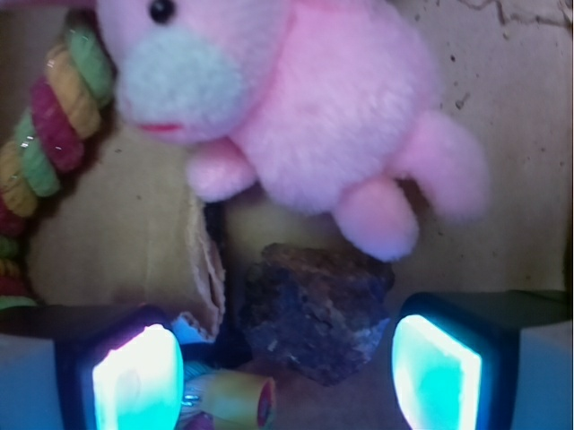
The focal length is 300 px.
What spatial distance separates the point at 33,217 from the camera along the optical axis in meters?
0.09

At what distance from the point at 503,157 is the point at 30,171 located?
0.12m

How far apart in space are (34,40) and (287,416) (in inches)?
5.27

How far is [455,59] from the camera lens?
0.07 metres

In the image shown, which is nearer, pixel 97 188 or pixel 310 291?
pixel 310 291

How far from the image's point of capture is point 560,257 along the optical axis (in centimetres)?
7.2

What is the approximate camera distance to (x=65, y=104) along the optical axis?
67 millimetres

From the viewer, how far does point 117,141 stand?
0.264ft

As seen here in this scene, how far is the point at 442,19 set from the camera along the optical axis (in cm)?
6.9

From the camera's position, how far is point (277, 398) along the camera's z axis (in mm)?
80

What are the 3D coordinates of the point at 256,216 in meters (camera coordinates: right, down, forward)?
(-0.004, -0.001, 0.078)

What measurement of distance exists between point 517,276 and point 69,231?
0.13m

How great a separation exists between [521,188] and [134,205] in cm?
10.4

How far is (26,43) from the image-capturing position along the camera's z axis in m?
0.08

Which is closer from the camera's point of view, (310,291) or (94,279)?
(310,291)

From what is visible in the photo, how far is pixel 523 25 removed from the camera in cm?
6.5

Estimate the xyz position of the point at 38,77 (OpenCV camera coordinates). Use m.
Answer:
(-0.071, -0.043, 0.082)

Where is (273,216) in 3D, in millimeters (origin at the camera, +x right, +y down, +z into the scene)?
(0, -1, 77)

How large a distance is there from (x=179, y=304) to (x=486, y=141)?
0.305 feet

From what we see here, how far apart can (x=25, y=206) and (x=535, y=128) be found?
0.14 m
